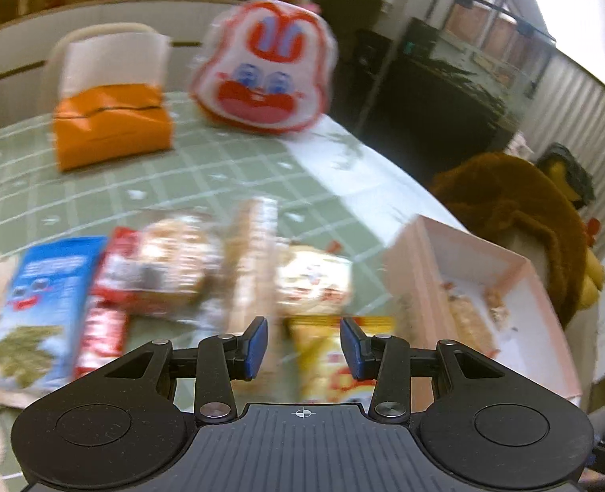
Query: Please estimate how far the yellow snack packet at column 333, row 362 lies from the spot at column 87, row 244. Report lengths in mm.
Result: 208
Query: the yellow snack packet at column 333, row 362 further than 80 mm from cam
Write 1 for yes and 0 for no.
Result: 1
Query: Depth of the spot at column 87, row 244 minus depth of the spot at column 69, row 364? Report lengths in mm.
Result: 66
Query: depth of the spot at column 452, row 278
Report lengths in mm.
Result: 326
Query: Is the spot at column 84, row 205 or is the spot at column 55, row 358 the farther one from the camera?
Result: spot at column 84, row 205
